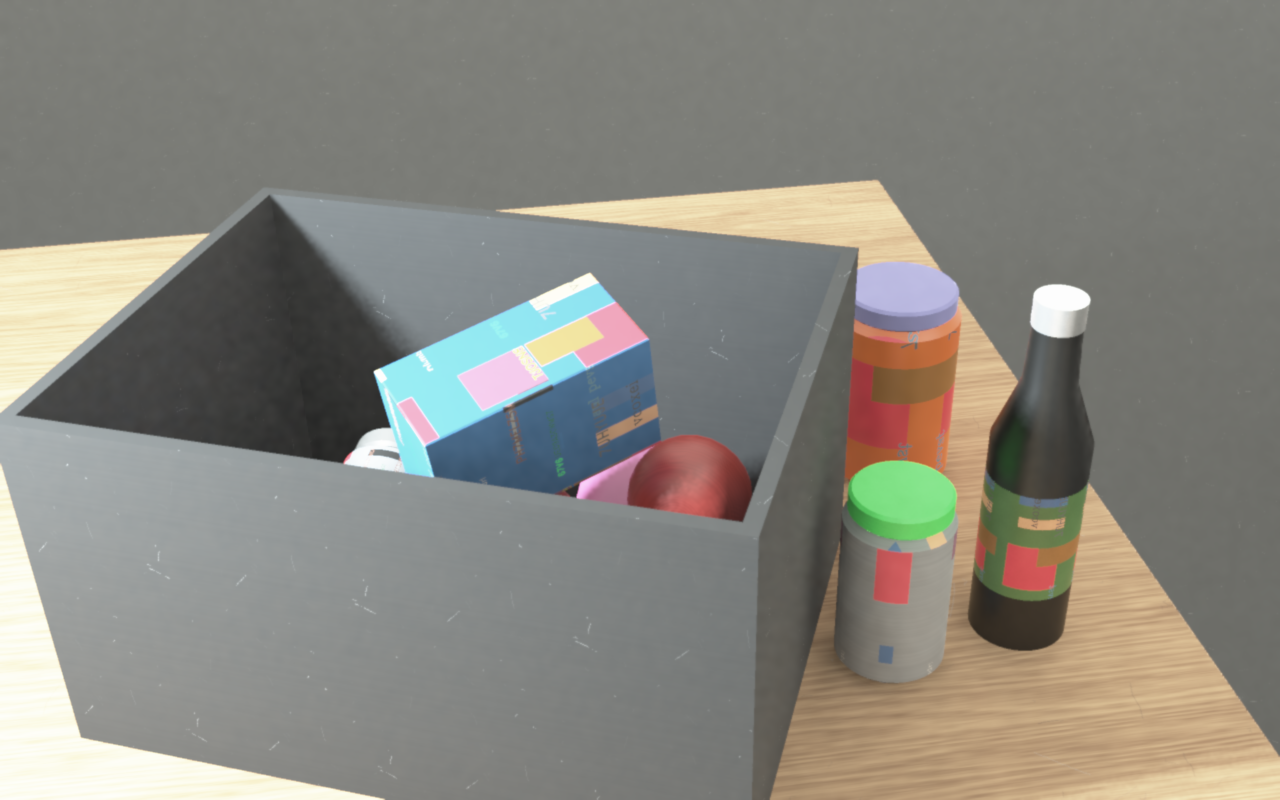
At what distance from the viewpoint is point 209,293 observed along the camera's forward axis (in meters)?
0.952

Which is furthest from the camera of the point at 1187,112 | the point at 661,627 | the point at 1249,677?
the point at 1187,112

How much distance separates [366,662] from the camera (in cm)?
79.3

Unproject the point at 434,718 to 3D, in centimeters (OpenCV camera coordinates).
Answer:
(-10.8, 16.8, 80.1)

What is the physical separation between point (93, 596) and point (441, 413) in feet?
0.755

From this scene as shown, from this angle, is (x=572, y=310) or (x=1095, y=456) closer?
(x=572, y=310)

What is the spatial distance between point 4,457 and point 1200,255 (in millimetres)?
2713

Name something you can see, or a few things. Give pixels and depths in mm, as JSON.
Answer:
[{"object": "box", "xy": [528, 395], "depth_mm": 762}]

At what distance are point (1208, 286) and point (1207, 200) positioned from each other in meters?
0.411

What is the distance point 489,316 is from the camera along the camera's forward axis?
101.5 centimetres

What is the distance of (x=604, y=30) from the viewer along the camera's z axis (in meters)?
4.318

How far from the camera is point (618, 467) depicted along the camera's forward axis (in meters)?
0.916

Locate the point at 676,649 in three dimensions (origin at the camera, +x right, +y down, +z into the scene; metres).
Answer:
(0.018, 0.120, 0.730)

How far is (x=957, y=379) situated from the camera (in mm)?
1216

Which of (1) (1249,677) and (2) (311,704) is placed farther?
(1) (1249,677)

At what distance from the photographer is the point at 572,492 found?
1074 millimetres

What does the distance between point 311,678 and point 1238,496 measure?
1.898 meters

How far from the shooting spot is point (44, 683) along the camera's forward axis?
933 millimetres
